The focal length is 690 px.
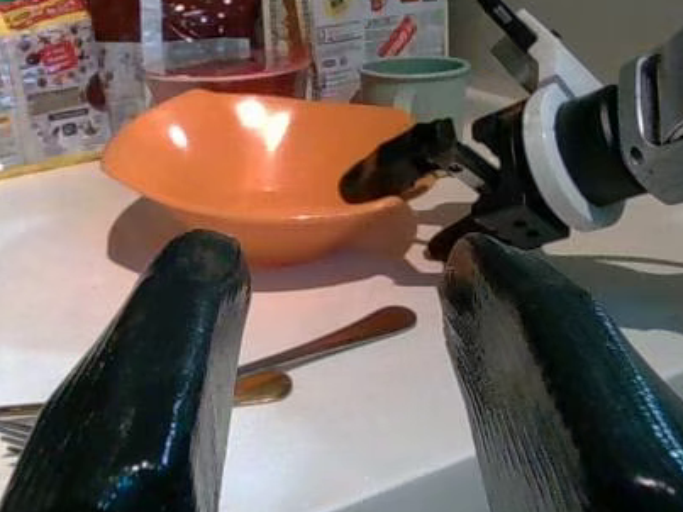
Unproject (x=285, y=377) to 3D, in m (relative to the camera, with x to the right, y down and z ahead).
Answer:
(-0.024, 0.051, 0.297)

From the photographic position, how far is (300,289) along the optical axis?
0.368 metres

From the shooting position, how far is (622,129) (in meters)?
0.280

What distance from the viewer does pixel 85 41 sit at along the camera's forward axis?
1.763ft

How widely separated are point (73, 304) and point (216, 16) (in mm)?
320

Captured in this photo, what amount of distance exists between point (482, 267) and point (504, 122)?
0.242 meters

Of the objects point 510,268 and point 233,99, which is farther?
point 233,99

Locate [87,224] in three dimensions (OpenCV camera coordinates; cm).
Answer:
(-17.0, -2.1, 44.8)

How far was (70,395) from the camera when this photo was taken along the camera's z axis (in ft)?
0.212

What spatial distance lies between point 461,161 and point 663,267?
149mm

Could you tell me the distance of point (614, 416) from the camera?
6.5 cm

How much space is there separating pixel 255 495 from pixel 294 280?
154 millimetres

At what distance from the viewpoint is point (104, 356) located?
67 millimetres

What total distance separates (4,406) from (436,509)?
0.172 metres

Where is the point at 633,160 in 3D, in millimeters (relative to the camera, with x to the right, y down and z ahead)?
(114, -38, 277)

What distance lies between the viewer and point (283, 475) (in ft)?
0.817

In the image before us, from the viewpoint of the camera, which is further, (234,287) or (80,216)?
(80,216)

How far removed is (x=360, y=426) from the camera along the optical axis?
273mm

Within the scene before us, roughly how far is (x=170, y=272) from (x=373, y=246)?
1.100ft

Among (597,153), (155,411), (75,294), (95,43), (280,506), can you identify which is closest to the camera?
(155,411)

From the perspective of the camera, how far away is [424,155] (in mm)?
323

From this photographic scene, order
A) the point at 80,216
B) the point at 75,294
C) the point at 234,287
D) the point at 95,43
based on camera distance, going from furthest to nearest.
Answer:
1. the point at 95,43
2. the point at 80,216
3. the point at 75,294
4. the point at 234,287

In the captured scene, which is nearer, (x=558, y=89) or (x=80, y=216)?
(x=558, y=89)
